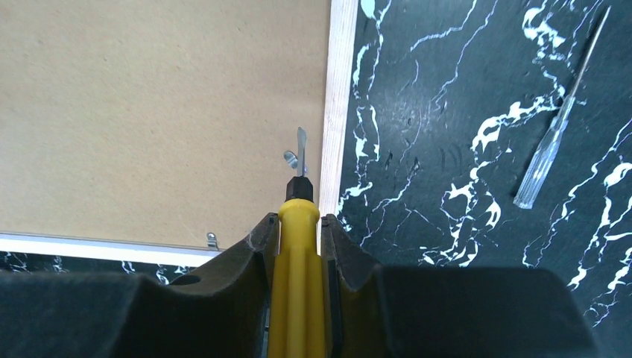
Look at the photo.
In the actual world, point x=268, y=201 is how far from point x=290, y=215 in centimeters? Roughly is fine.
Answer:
13 centimetres
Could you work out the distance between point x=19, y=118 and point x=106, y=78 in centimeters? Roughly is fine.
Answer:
9 centimetres
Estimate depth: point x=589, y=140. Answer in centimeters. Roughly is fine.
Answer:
23 centimetres
